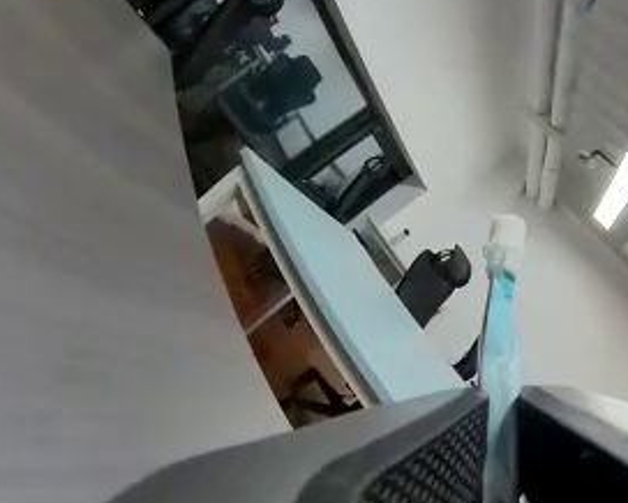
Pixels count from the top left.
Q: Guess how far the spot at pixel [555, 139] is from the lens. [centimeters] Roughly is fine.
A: 210cm
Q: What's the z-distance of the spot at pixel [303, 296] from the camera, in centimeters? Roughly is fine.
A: 83cm
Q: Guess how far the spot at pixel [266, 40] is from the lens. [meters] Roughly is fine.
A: 2.03m
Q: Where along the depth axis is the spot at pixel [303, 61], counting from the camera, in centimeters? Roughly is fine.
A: 222cm
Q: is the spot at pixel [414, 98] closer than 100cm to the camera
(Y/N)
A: N
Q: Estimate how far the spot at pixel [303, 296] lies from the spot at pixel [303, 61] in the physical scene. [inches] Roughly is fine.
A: 76in
